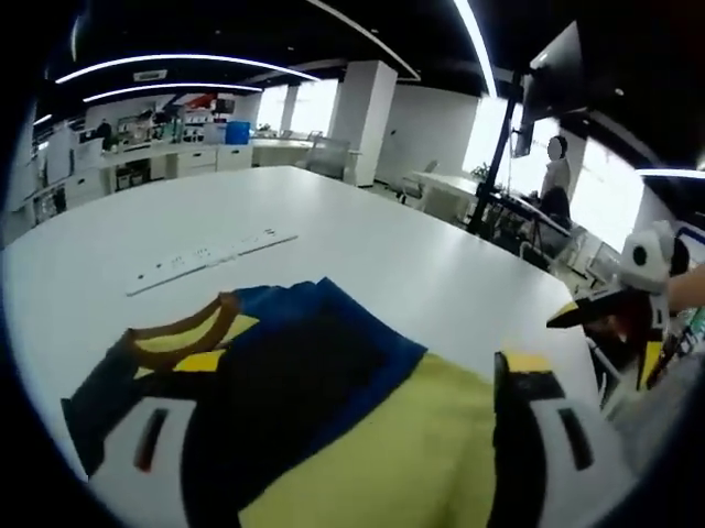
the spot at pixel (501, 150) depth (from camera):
26 in
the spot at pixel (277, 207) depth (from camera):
19 in
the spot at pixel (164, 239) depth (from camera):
11 in
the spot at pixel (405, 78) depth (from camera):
154 in
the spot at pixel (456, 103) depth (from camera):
148 in
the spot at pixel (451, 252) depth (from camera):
19 in
